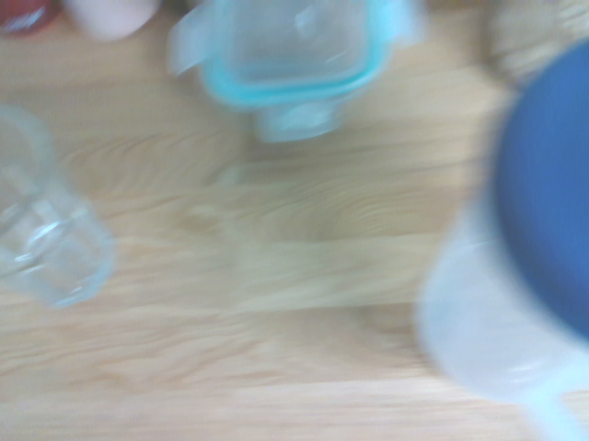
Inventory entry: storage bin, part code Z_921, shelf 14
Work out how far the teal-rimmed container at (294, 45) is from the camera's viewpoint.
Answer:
0.39 m
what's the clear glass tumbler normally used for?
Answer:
Drinking from
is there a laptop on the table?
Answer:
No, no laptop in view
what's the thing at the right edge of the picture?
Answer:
It's a translucent plastic container with a dark blue lid.
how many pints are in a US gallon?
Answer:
There are 8 pints in a US gallon.
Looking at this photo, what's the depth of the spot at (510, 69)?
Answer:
0.43 m
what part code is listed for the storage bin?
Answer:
The part code is Z_921.
